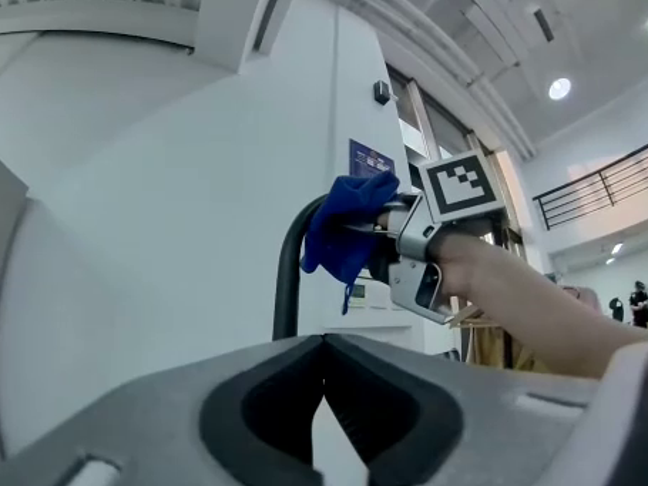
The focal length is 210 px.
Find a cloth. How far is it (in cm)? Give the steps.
Location: (342, 250)
Opposite edges: (312, 218), (374, 246)
Size in the image = √((374 - 312)² + (246 - 218)²) = 68 px
Physical size ≈ 7.7 cm
Distance from the camera = focal length · physical size / size in the image = 210 · 7.7 / 68 = 23.8 cm
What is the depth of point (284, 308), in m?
0.204
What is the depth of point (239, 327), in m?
0.583
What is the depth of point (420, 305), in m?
0.193
